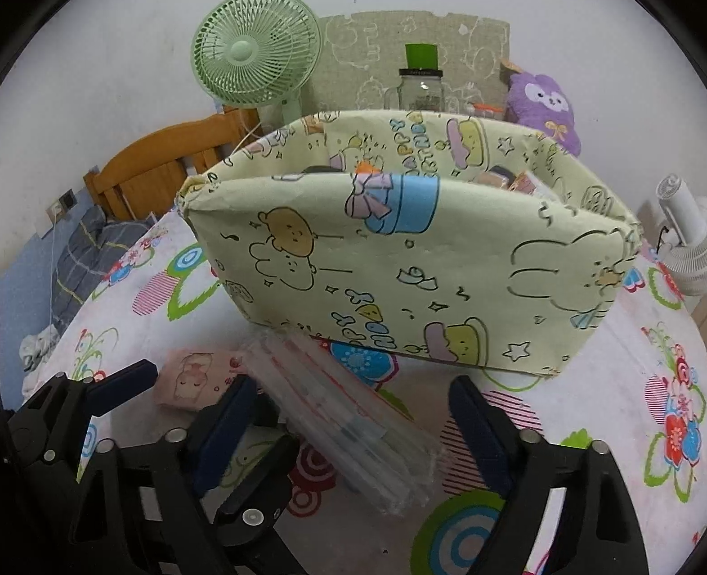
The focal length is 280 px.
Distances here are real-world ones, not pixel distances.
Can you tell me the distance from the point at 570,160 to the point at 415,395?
0.157 m

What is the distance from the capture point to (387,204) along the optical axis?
8.0 cm

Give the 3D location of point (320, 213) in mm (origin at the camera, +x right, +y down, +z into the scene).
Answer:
(-11, -24, 89)

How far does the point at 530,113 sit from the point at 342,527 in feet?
1.830

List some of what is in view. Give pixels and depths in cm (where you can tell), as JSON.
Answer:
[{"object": "pink pack", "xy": [193, 378], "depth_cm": 13.5}, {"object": "white fan", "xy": [687, 248]}, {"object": "clear plastic packet", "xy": [350, 423]}, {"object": "purple plush", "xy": [546, 108], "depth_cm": 30.9}, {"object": "box", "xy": [413, 275], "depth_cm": 9.9}]

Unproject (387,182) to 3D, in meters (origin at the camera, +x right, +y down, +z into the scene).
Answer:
(0.010, -0.031, 0.076)

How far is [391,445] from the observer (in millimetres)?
96

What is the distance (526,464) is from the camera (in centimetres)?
5.1

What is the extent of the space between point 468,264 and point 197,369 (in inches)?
5.93

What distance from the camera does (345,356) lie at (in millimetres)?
148

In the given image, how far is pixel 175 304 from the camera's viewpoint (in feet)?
0.649

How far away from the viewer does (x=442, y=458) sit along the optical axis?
10.2 cm

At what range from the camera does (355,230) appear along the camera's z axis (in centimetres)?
9.2

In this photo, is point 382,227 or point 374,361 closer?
point 382,227

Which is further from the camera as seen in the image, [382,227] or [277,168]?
[277,168]

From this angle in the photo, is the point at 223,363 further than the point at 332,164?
No

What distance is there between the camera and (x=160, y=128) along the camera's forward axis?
57.2 centimetres

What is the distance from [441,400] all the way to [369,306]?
60 mm
